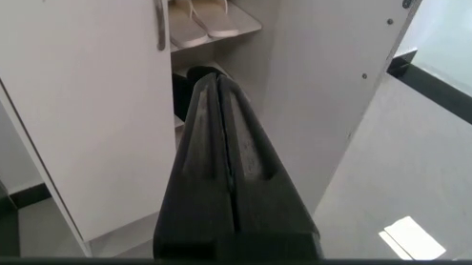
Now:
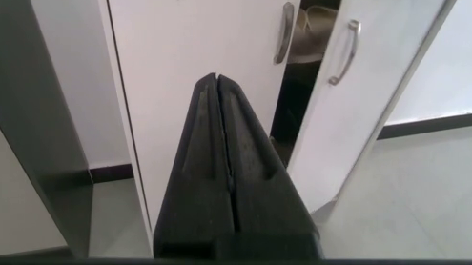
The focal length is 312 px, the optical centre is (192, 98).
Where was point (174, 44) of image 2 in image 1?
[52, 46]
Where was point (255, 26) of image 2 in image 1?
[130, 18]
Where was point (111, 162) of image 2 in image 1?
[32, 183]
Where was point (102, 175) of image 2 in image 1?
[25, 198]
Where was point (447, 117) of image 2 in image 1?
hidden
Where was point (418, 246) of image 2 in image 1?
[330, 194]
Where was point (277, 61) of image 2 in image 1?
[160, 48]
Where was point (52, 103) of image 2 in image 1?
out of view
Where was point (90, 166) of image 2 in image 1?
[9, 192]
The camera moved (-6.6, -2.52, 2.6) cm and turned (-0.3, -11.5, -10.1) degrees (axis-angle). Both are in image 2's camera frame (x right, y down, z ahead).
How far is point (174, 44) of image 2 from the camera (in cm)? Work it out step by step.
In image 1: (52, 46)
Lens distortion: small
Corrected for the turn = (52, 46) rotated by (0.3, 11.5, 10.1) degrees = (132, 31)
Shift in x = 132 - 174 = -42 px
Pixels from centre = 132 - 192 = -60 px
Depth = (focal length × move right - pixels from centre × move ahead) / shift = (312 × (-6.6) - (-60) × 2.6) / (-42) = (-2059.2 - (-156)) / (-42) = -1903.2 / (-42) = 45.3 cm
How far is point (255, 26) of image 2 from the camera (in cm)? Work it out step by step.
In image 1: (130, 18)
Lens distortion: small
Corrected for the turn = (130, 18) rotated by (0.3, 11.5, 10.1) degrees = (208, 13)
Shift in x = 208 - 255 = -47 px
Pixels from centre = 208 - 192 = 16 px
Depth = (focal length × move right - pixels from centre × move ahead) / shift = (312 × (-6.6) - 16 × 2.6) / (-47) = (-2059.2 - 41.6) / (-47) = -2100.8 / (-47) = 44.7 cm
